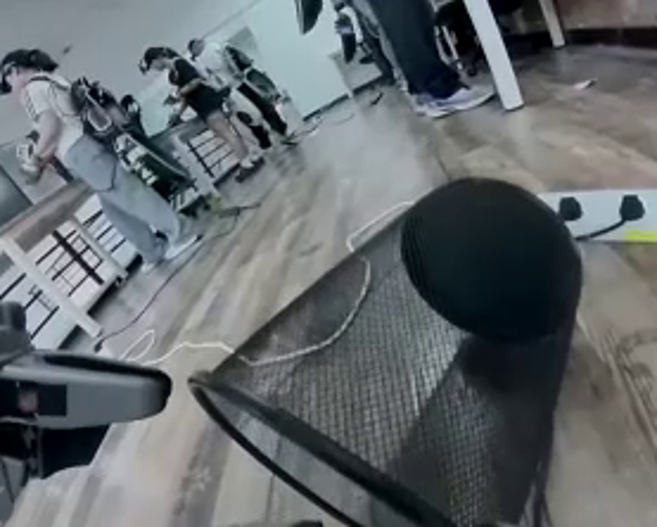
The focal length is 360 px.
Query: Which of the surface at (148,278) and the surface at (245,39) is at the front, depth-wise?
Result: the surface at (148,278)
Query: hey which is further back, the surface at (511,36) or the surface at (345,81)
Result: the surface at (345,81)
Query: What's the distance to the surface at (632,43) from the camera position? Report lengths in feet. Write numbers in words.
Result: four feet
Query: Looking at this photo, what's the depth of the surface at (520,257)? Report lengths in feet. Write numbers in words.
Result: one foot
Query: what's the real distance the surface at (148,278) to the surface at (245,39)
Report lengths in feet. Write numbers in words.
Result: seventeen feet
